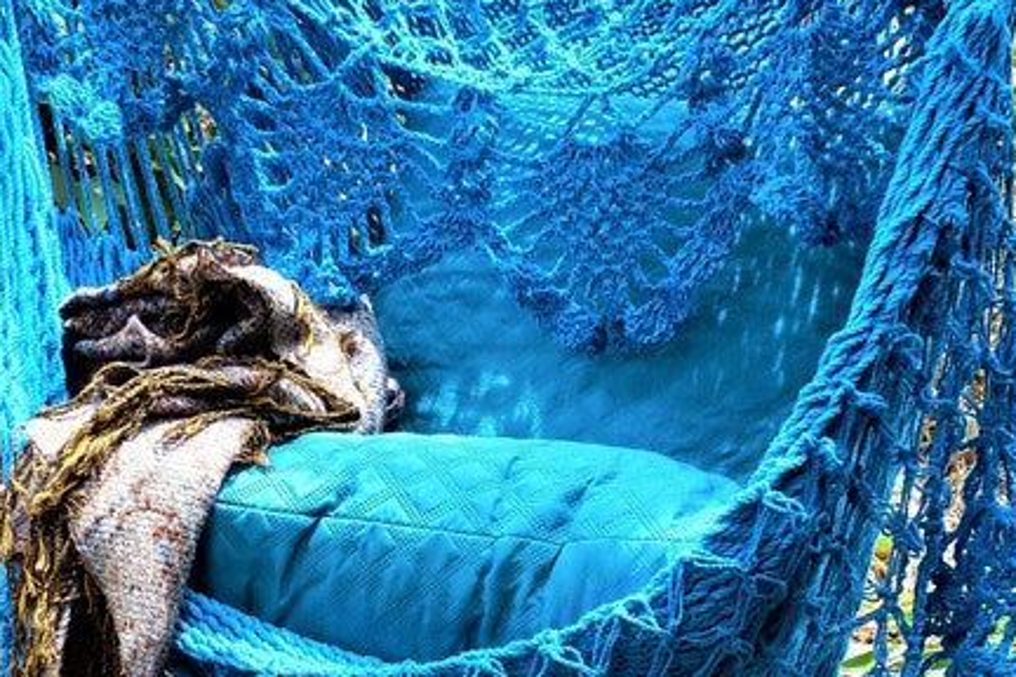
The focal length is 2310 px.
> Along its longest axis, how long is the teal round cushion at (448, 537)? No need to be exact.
0.4 m
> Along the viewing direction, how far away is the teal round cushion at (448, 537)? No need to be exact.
1.8 m
